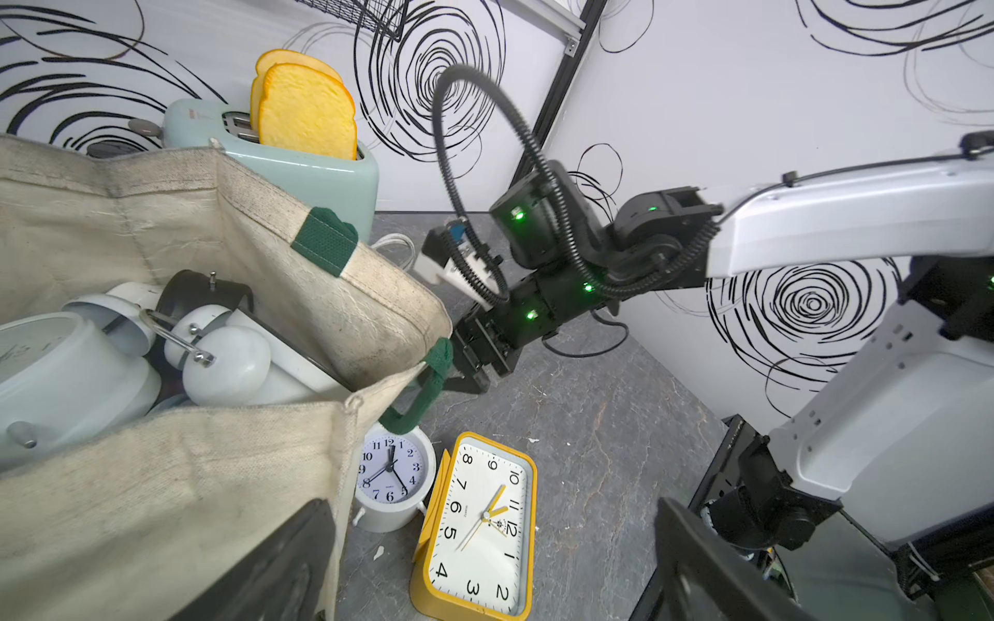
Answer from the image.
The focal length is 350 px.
Q1. Taking image rows numbered from the bottom, is the row of the toaster minus the row of the green handle negative or positive?
A1. Positive

Q2. Suppose the bag located at x=129, y=520 gets bumped rightward in the photo. Does that move it toward the centre?
A2. Yes

Q3. If a horizontal line sweeps down the photo from its top edge, which would it touch first, the toaster or the alarm clock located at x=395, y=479?
A3. The toaster

Q4. If a rail moved the gripper sideways until it reached the green handle, would it carry the gripper left or right in the camera image?
A4. Left

